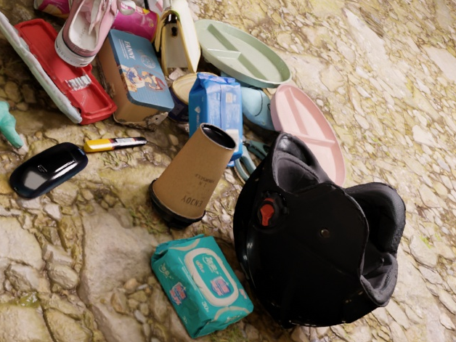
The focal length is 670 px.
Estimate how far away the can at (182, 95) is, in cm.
117.8
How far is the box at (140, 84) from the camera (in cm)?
109.9
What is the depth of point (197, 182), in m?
0.915
